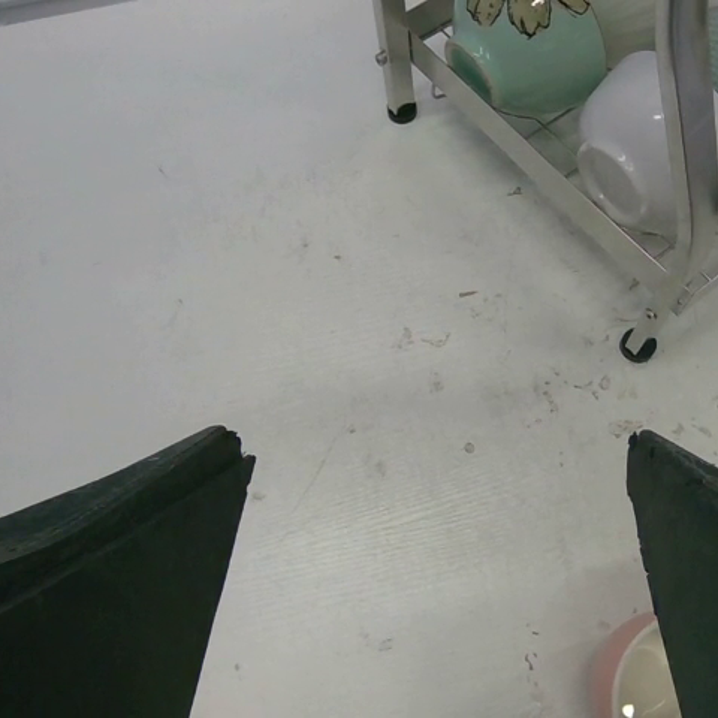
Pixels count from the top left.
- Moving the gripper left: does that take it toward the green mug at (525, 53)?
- No.
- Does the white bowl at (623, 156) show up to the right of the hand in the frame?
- Yes.
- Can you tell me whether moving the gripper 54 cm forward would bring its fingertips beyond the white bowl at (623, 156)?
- Yes.
